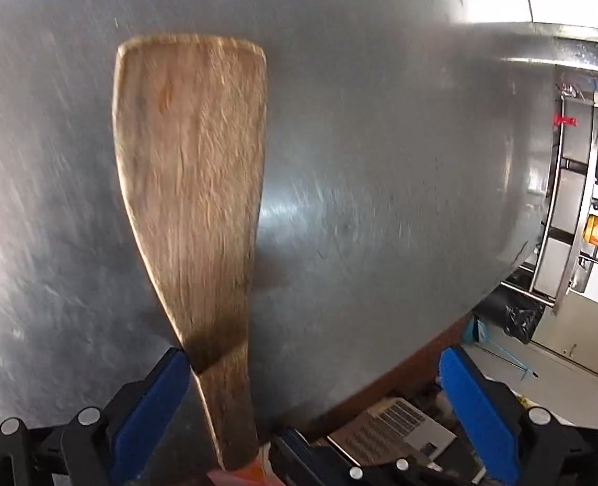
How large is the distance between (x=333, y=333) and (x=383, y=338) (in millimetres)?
52

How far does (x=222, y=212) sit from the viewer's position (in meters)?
0.109

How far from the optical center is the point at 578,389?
5.916ft

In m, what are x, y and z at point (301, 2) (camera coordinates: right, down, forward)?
(-0.001, -0.099, 0.106)

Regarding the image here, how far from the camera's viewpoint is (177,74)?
85mm

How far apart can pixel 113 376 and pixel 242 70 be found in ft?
0.400

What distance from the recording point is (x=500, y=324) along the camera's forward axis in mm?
1963

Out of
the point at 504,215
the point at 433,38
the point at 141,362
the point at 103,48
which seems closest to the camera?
the point at 103,48

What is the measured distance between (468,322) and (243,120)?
2.878 metres

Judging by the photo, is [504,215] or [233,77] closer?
[233,77]

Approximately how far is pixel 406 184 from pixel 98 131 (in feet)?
0.504

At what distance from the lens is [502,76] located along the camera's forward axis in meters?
0.218

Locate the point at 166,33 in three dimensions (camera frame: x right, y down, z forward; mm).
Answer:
(-44, -70, 84)

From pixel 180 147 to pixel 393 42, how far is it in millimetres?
122

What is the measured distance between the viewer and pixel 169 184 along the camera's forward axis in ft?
0.312

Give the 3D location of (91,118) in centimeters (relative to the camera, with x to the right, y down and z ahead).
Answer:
(-6.5, -4.0, 7.9)

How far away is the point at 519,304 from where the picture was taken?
1.799 m

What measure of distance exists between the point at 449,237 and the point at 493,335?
2.862 m

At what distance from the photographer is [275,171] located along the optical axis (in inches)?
4.88

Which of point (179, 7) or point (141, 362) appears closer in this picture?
point (179, 7)

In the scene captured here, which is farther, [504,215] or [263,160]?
[504,215]

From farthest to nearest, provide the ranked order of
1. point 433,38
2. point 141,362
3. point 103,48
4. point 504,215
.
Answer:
point 504,215
point 433,38
point 141,362
point 103,48

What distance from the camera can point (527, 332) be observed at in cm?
180.3
